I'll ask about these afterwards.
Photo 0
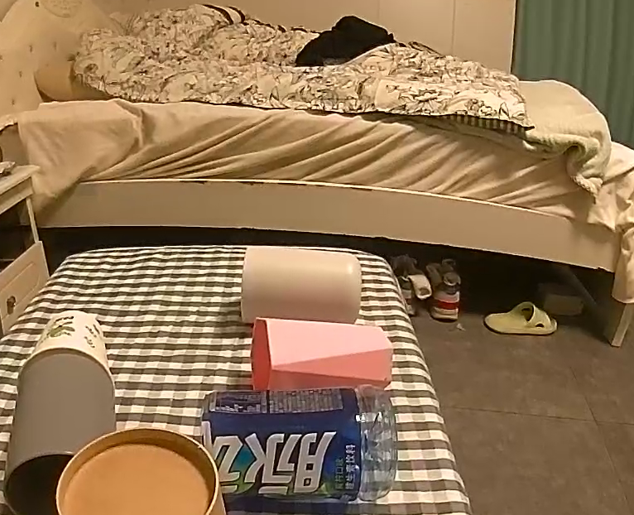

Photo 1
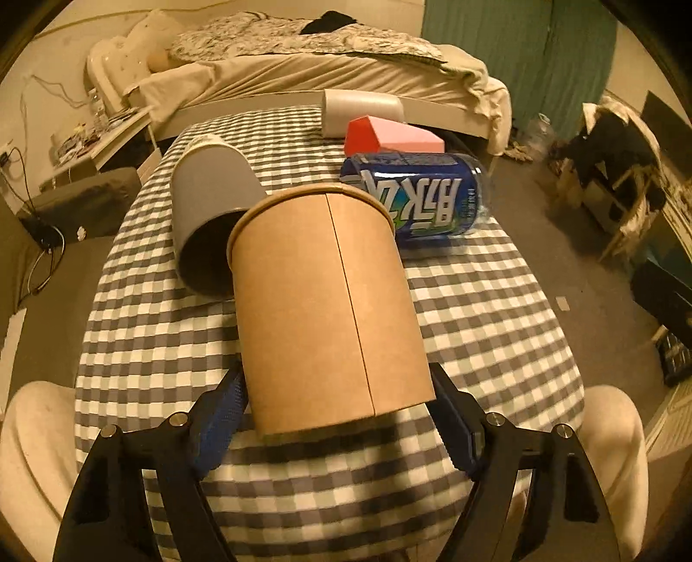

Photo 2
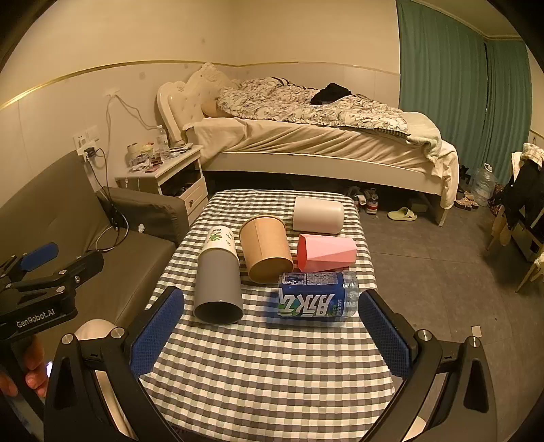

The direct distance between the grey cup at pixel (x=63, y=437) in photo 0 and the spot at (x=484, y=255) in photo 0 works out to 1.6 m.
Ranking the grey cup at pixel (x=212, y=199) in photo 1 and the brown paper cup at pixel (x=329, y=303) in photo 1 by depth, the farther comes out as the grey cup.
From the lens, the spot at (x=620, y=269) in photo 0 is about 1.3 m away.
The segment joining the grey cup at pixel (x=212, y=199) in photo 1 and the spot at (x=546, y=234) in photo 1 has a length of 1.5 m.
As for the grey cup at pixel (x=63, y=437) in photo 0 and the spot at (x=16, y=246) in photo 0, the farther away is the spot at (x=16, y=246) in photo 0.
